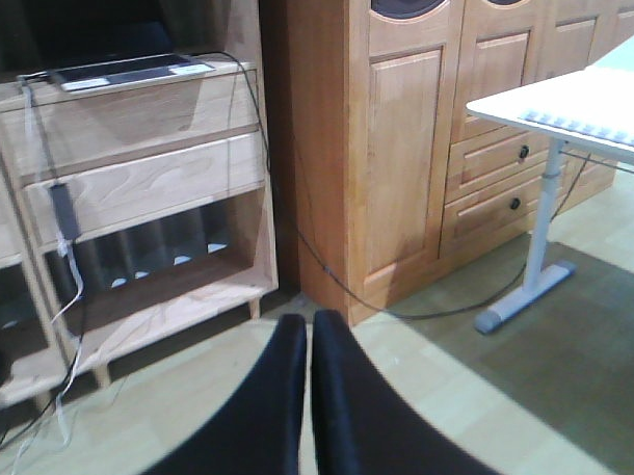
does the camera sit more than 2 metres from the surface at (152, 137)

no

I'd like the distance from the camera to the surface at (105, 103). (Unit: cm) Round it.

Looks like 105 centimetres.

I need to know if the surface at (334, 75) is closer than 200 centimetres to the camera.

yes

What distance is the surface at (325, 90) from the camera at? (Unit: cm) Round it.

Its depth is about 125 centimetres.

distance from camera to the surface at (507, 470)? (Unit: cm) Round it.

115 centimetres from the camera.

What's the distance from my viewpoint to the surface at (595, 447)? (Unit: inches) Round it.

I'd say 47 inches.

